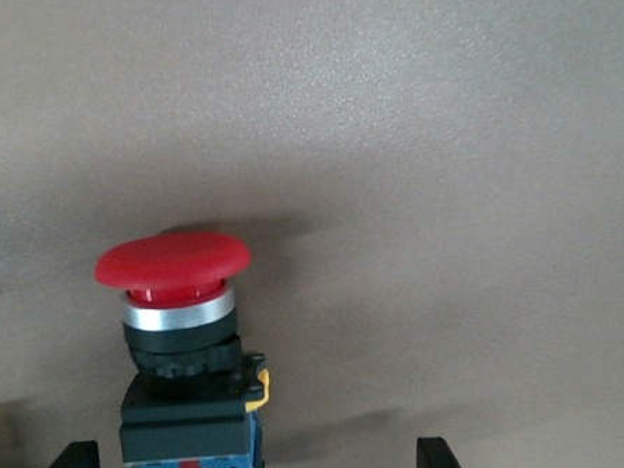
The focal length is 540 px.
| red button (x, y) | 174,266 |
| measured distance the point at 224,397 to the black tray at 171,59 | Black tray not found. |
